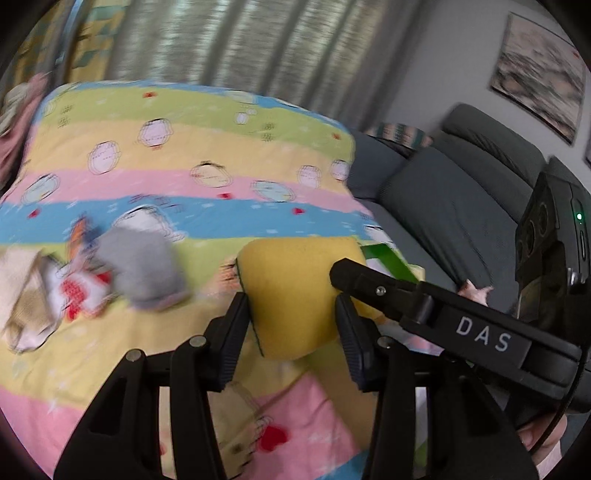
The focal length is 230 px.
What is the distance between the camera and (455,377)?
52 mm

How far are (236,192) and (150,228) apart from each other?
217 millimetres

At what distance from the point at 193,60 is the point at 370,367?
1005 mm

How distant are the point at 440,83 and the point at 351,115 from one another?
0.640 m

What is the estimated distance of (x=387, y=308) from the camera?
0.097 m

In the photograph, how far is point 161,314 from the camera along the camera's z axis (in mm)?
217

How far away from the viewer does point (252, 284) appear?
114 mm

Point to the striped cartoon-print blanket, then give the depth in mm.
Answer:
[184,155], 472 mm

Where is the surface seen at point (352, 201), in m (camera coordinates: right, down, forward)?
(0.181, -0.131, 0.707)

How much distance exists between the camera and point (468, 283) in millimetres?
541

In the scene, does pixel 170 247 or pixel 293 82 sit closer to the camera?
pixel 170 247

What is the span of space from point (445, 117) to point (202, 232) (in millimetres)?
1184

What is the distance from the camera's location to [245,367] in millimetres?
211

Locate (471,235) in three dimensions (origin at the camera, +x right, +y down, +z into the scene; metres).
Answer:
(0.599, -0.022, 0.607)

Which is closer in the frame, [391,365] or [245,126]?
[391,365]

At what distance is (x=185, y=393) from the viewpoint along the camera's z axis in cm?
4.8

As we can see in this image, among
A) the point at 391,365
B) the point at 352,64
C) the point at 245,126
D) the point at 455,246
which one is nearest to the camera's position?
the point at 391,365

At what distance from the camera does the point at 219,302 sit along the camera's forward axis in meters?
0.245
